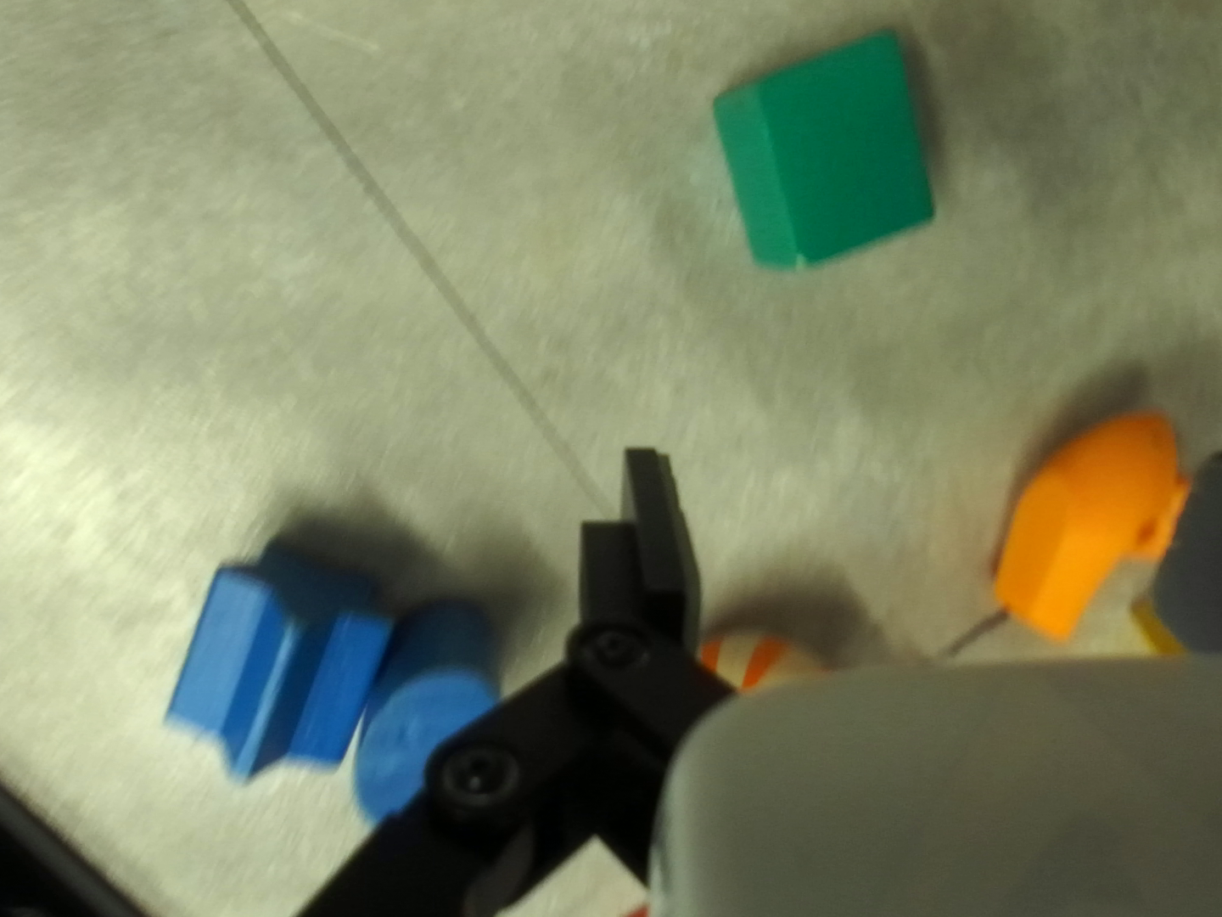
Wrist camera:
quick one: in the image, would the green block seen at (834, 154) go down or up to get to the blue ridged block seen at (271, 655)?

Down.

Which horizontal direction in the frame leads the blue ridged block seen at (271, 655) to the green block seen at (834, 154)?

Right.

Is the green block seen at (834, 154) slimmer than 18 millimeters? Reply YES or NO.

NO.

